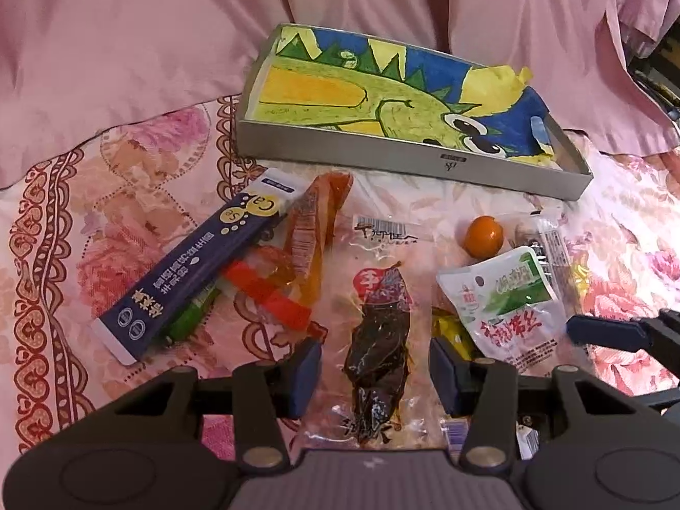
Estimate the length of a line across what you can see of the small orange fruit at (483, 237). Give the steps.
True span ≈ 3.2 cm
Opposite edges: (465, 230), (502, 246)
Span in the image = sqrt((502 - 465)^2 + (246 - 230)^2) = 40 px
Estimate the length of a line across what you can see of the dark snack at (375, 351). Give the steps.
True span ≈ 2.4 cm
Opposite edges: (348, 350), (407, 353)
Span in the image = sqrt((407 - 348)^2 + (353 - 350)^2) = 59 px
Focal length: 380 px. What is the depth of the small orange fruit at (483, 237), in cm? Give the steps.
Depth = focal length * true span / span in the image = 380 * 3.2 / 40 = 30.4 cm
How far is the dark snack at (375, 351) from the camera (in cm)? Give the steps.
Depth = focal length * true span / span in the image = 380 * 2.4 / 59 = 15.5 cm
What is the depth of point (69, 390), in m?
0.158
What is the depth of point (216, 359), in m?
0.201
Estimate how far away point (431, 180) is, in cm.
34.0
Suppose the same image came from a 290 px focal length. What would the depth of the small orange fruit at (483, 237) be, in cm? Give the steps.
Depth = focal length * true span / span in the image = 290 * 3.2 / 40 = 23.2 cm
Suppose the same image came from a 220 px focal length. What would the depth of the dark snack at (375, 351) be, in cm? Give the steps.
Depth = focal length * true span / span in the image = 220 * 2.4 / 59 = 8.9 cm
